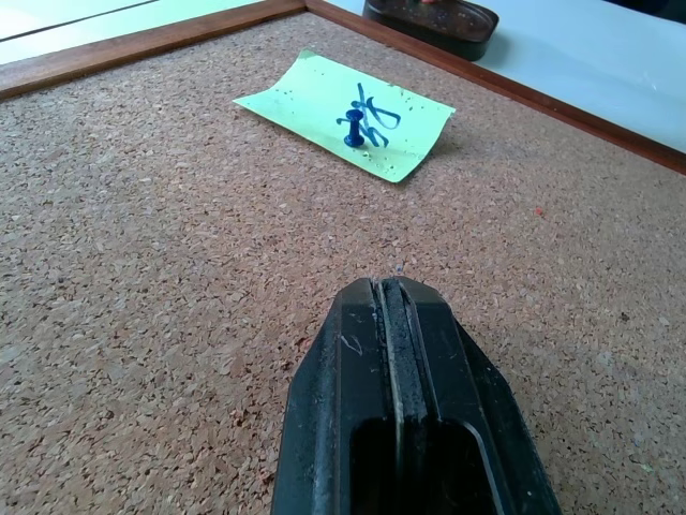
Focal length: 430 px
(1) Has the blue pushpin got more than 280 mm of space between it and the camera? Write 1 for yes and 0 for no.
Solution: 0
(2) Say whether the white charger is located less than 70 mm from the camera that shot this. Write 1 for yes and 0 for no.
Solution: I can't answer that: there isn't a white charger in the photo.
